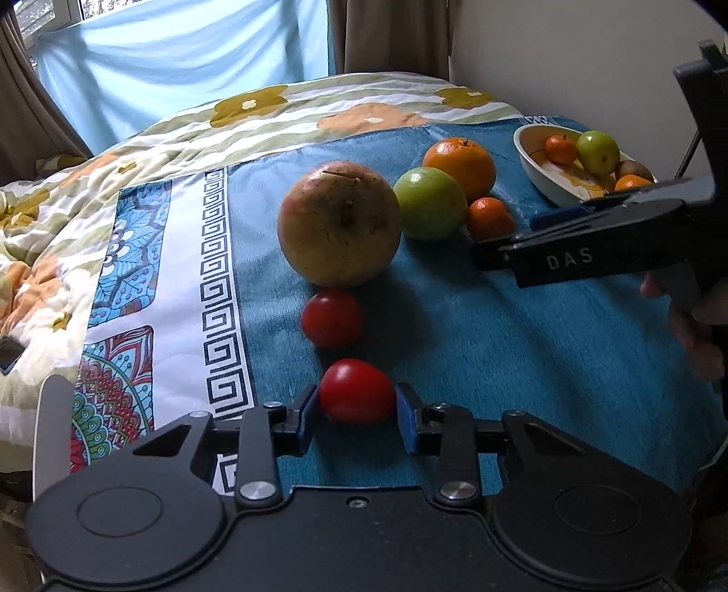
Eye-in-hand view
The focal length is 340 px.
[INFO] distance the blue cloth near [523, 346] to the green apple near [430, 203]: 10.6 centimetres.
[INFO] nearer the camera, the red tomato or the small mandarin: The red tomato.
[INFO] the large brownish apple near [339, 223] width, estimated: 7.1 centimetres.
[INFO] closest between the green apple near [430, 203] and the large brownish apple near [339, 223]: The large brownish apple.
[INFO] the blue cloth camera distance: 18.1 centimetres.
